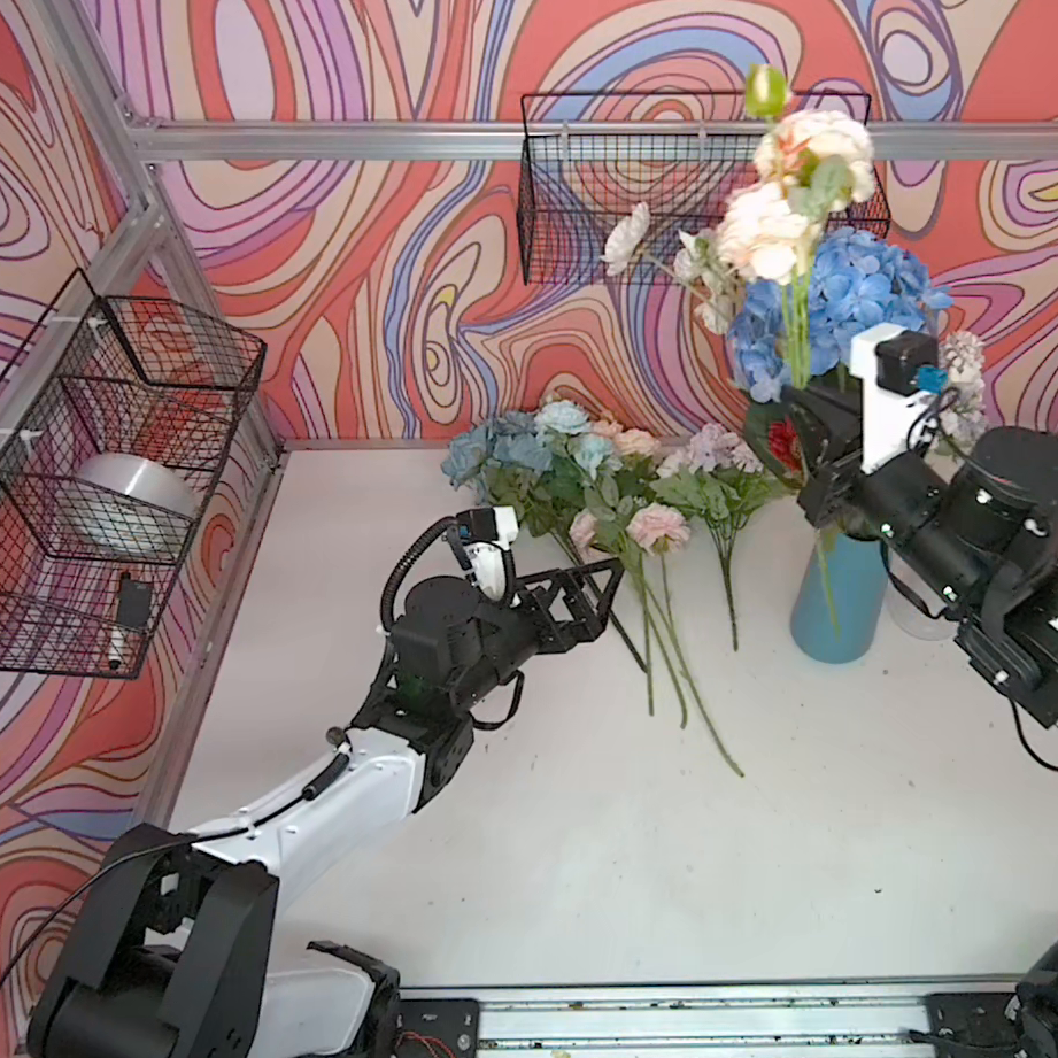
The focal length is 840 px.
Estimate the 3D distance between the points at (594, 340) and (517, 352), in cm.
10.8
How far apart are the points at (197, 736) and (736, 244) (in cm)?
80.0
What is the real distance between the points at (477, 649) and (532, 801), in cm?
31.0
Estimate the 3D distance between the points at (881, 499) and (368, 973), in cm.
51.9
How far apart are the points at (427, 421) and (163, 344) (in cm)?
36.4
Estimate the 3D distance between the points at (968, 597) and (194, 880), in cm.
48.6
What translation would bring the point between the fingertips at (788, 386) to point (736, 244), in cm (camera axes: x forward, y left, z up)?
-7.9, 4.9, 8.3
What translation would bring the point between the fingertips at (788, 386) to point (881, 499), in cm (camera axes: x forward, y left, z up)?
-7.5, -4.9, -8.8
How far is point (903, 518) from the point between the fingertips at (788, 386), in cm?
14.6
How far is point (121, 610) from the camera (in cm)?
72.8
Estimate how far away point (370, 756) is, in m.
0.593
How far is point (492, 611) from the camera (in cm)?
74.9
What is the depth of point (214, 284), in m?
1.064
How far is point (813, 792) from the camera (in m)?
0.903
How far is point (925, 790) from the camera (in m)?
0.910
